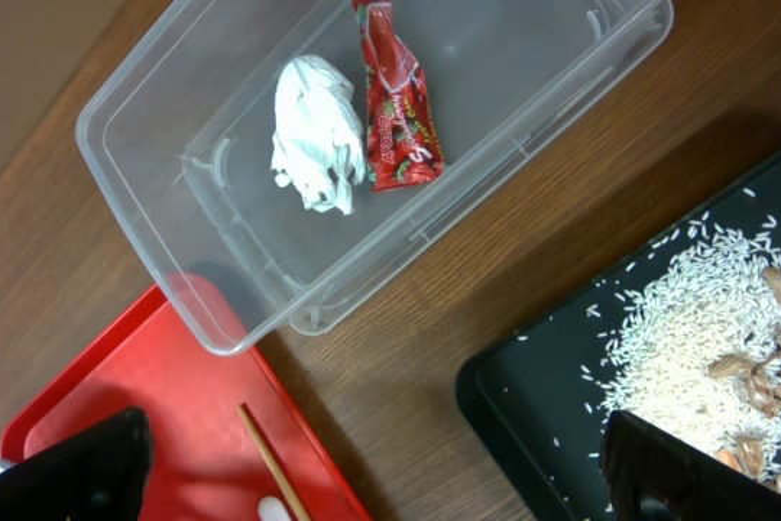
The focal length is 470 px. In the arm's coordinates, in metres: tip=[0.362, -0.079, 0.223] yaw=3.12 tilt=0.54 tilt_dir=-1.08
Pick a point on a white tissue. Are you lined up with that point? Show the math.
White tissue: pixel (317, 132)
Where the gripper would land: (473, 322)
Error right in the image ≈ -0.101 m
Error up in the image ≈ 0.128 m
Image right, in the arm's axes = (cos(yaw), sin(yaw)) = (cos(3.12), sin(3.12)) = (-1.000, 0.022)
Image up, in the arm's axes = (-sin(yaw), cos(yaw)) = (-0.022, -1.000)
Move = error right × image right + error up × image up = -0.101 × (-1.000, 0.022) + 0.128 × (-0.022, -1.000) = (0.098, -0.130) m
New position = tip + move = (0.362, -0.079) + (0.098, -0.130) = (0.460, -0.209) m
Length of the move = √(0.098² + (-0.130)²) = 0.163 m
Lined up (within 0.02 m)? 0.163 ≥ 0.02, so no
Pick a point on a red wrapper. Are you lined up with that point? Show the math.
Red wrapper: pixel (404, 149)
Where the gripper would land: (473, 322)
Error right in the image ≈ -0.040 m
Error up in the image ≈ 0.111 m
Image right, in the arm's axes = (cos(yaw), sin(yaw)) = (cos(3.12), sin(3.12)) = (-1.000, 0.022)
Image up, in the arm's axes = (-sin(yaw), cos(yaw)) = (-0.022, -1.000)
Move = error right × image right + error up × image up = -0.040 × (-1.000, 0.022) + 0.111 × (-0.022, -1.000) = (0.038, -0.112) m
New position = tip + move = (0.362, -0.079) + (0.038, -0.112) = (0.400, -0.191) m
Length of the move = √(0.038² + (-0.112)²) = 0.118 m
Lined up (within 0.02 m)? 0.118 ≥ 0.02, so no
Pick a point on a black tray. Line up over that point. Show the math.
Black tray: pixel (522, 390)
Where the gripper would land: (473, 322)
Error right in the image ≈ 0.032 m
Error up in the image ≈ -0.043 m
Image right, in the arm's axes = (cos(yaw), sin(yaw)) = (cos(3.12), sin(3.12)) = (-1.000, 0.022)
Image up, in the arm's axes = (-sin(yaw), cos(yaw)) = (-0.022, -1.000)
Move = error right × image right + error up × image up = 0.032 × (-1.000, 0.022) + (-0.043) × (-0.022, -1.000) = (-0.031, 0.044) m
New position = tip + move = (0.362, -0.079) + (-0.031, 0.044) = (0.331, -0.035) m
Length of the move = √((-0.031)² + 0.044²) = 0.054 m
Already lined up (within 0.02 m)? 0.054 ≥ 0.02, so no
